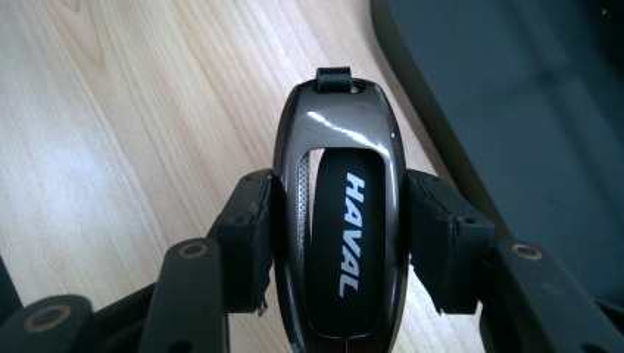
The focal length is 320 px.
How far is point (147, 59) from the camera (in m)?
0.201
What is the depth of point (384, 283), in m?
0.083
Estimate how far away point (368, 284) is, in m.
0.084
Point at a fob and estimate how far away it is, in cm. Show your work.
Position in the image: (339, 237)
Edge pixels: (277, 209), (399, 209)
Size in pixels = 399 - 277 = 122 px
Actual size ≈ 3.2 cm
Depth = focal length * actual size / size in pixels = 320 * 3.2 / 122 = 8.4 cm
